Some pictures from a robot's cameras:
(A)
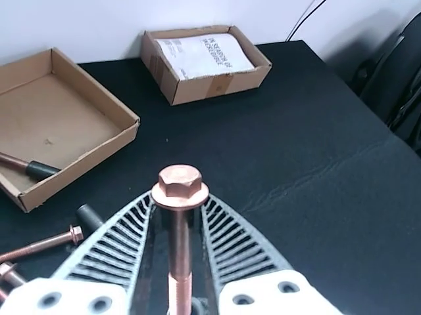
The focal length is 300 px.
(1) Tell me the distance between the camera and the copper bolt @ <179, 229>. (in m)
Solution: Around 0.116 m.
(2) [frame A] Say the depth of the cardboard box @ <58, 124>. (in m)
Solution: Around 0.360 m.
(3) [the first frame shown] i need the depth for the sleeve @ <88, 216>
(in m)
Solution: Around 0.299 m.
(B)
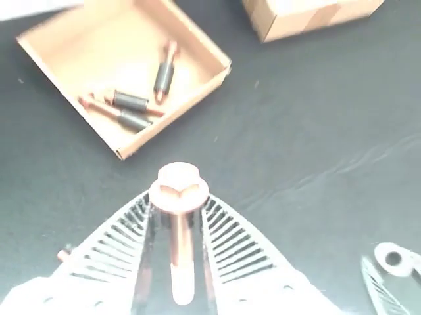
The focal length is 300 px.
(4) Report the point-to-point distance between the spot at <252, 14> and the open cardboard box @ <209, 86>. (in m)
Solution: Around 0.128 m.
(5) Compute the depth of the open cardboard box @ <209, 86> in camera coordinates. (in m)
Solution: Around 0.316 m.
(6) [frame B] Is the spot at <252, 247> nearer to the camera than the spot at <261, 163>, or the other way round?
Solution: The spot at <252, 247>.
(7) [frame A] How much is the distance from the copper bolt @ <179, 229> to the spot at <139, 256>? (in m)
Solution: Around 0.027 m.
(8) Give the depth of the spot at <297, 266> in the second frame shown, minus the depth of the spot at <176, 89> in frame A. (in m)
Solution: -0.100 m.
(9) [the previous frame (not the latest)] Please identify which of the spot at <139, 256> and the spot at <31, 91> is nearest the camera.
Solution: The spot at <139, 256>.
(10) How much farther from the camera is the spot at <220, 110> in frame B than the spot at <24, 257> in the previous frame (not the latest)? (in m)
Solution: 0.068 m.
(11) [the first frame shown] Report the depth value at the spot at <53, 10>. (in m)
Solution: Around 0.354 m.
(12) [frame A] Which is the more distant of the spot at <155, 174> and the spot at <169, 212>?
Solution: The spot at <155, 174>.
